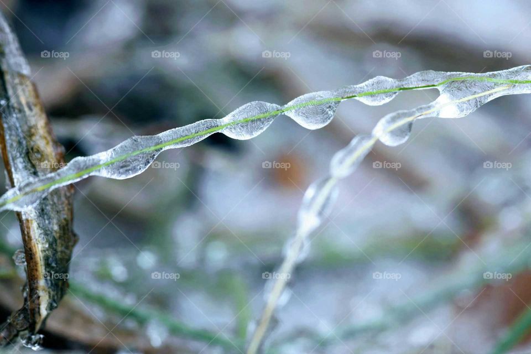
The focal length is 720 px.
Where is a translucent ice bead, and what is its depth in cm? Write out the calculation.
Position in the image: (130, 157)
Endpoints: (98, 175), (161, 140)
Size in the image = √((161 − 98)² + (175 − 140)²) = 72 px
Actual size ≈ 1.0 cm
Depth = focal length × actual size ÷ size in the image = 720 × 1.0 ÷ 72 = 10.0 cm
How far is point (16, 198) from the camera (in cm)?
9.7
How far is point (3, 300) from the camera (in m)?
0.139
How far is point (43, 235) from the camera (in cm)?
10.6
